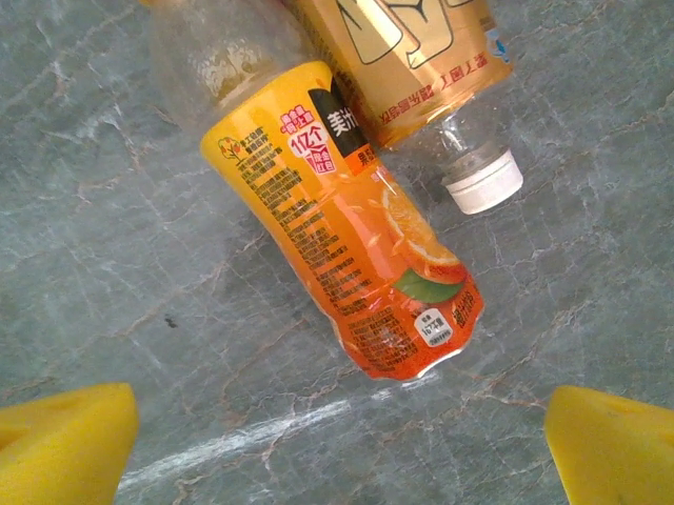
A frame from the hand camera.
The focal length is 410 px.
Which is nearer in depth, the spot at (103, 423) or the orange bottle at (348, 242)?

the spot at (103, 423)

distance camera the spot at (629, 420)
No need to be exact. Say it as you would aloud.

seven centimetres

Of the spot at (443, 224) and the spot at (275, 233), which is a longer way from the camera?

the spot at (443, 224)

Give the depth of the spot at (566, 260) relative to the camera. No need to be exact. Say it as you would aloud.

twenty-three centimetres

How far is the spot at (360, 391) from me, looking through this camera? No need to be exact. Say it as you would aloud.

twenty-two centimetres

